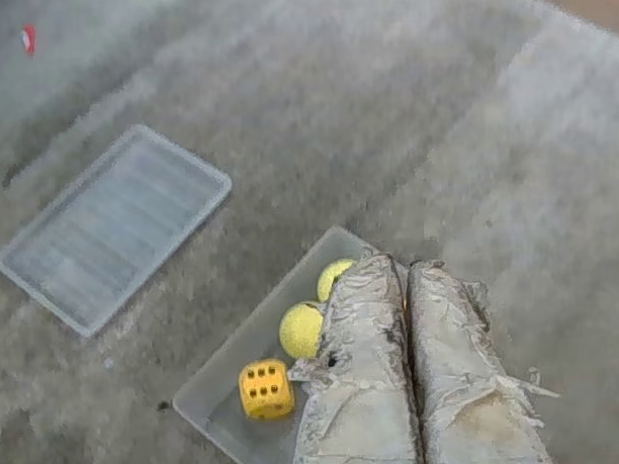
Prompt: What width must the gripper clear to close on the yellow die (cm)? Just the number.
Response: 5.1

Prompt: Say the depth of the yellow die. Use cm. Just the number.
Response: 68.1

